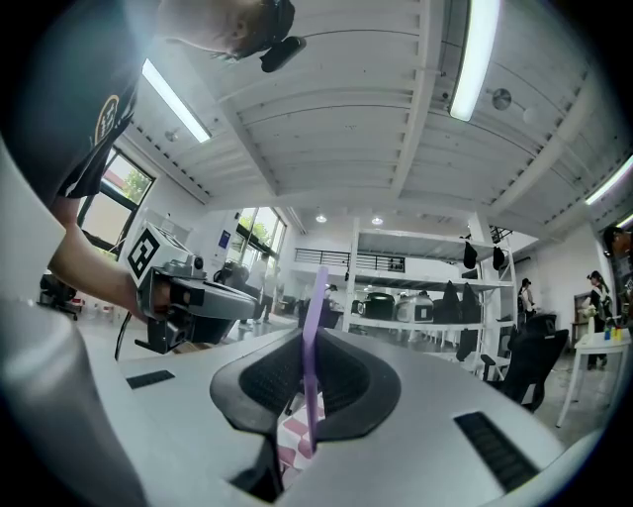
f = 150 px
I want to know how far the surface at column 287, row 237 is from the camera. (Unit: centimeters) Estimated at 682.6 cm.
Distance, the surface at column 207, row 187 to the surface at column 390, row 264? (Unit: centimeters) Around 655.1 cm.
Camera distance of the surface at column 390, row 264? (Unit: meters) Depth: 5.836 m.
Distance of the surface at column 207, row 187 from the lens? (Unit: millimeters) Depth: 2603 mm.
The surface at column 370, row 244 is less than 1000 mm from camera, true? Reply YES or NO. NO.
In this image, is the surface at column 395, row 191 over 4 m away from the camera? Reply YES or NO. NO.
